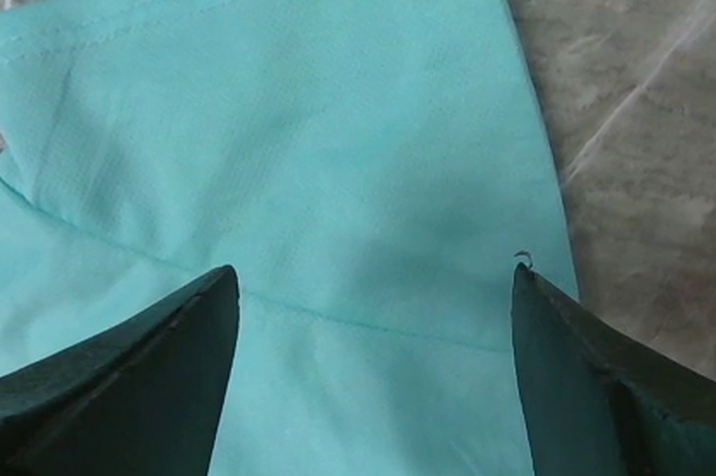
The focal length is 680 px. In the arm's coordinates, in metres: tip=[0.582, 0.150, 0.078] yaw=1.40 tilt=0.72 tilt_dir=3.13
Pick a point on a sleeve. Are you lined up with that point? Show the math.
Sleeve: at (281, 101)
Spot straight below the gripper: (402, 235)
Gap right in the picture ≈ -0.036 m
Gap up in the picture ≈ 0.039 m
Picture right, in the arm's axes = (cos(yaw), sin(yaw)) = (cos(1.40), sin(1.40)) = (0.170, 0.985)
Picture up, in the arm's axes = (-sin(yaw), cos(yaw)) = (-0.985, 0.170)
Move = gap right × picture right + gap up × picture up = -0.036 × (0.170, 0.985) + 0.039 × (-0.985, 0.170) = (-0.045, -0.029) m
New position = tip + move = (0.582, 0.150) + (-0.045, -0.029) = (0.537, 0.121) m
Distance to move = √((-0.045)² + (-0.029)²) = 0.054 m
Lined up (within 0.02 m)? 0.054 ≥ 0.02, so no
